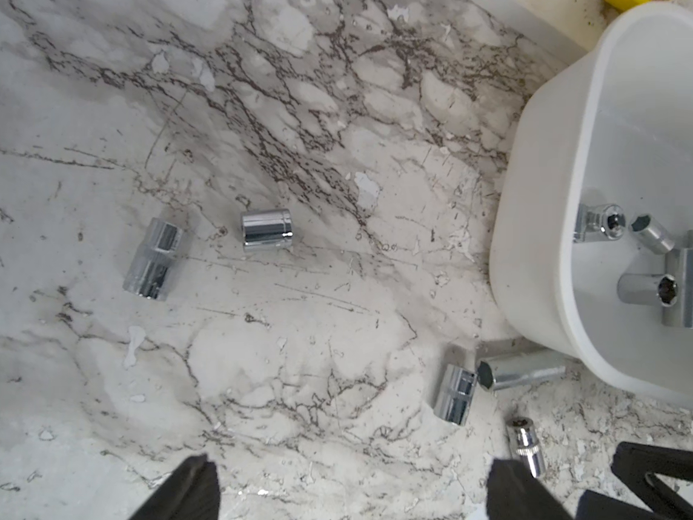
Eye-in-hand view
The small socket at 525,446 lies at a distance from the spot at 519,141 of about 15.5 centimetres.
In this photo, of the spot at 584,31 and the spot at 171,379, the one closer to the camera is the spot at 171,379.
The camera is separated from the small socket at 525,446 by 22.5 centimetres.
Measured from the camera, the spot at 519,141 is 21.3 centimetres away.
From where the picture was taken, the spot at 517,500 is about 8.0 centimetres away.
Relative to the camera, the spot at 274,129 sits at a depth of 19.0 centimetres.
